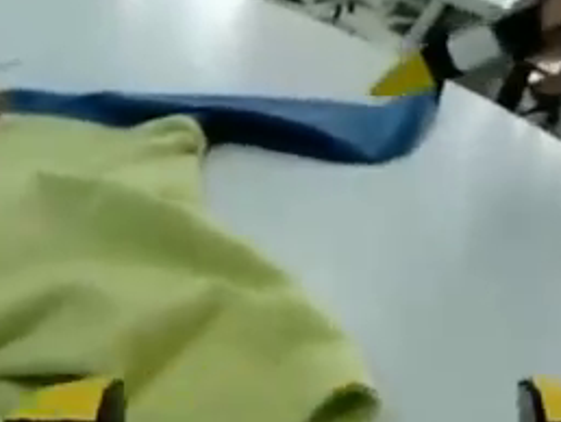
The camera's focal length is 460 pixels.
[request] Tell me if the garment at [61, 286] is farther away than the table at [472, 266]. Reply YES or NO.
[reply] NO
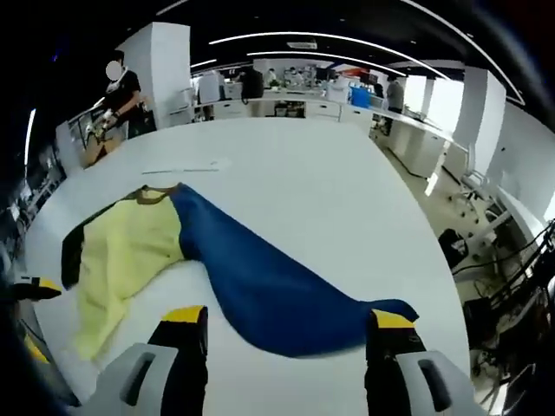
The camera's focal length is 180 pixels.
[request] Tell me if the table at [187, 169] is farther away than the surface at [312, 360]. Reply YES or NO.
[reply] YES
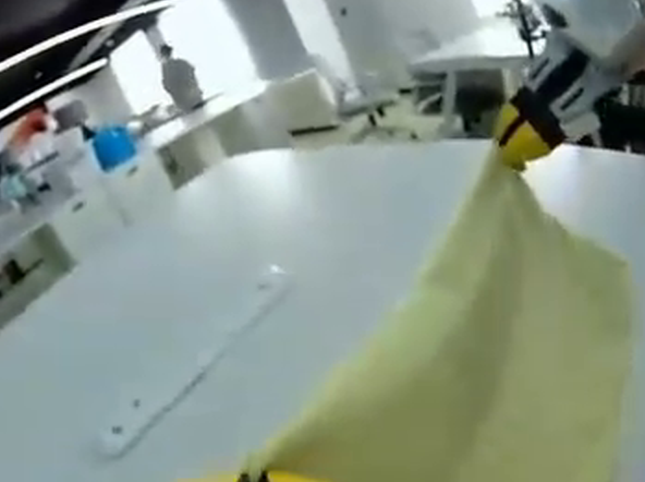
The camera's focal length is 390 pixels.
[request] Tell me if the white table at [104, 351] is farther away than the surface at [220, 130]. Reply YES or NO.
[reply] NO
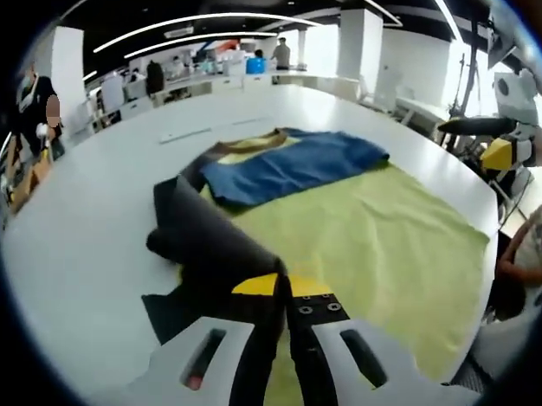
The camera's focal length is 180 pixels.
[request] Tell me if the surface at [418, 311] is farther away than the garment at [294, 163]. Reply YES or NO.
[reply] NO
